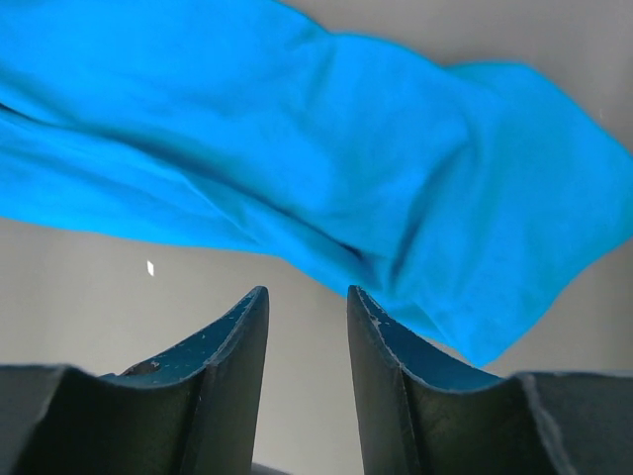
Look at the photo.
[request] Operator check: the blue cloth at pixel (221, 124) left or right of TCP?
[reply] left
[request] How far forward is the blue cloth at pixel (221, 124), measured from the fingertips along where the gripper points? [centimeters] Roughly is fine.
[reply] about 10 cm
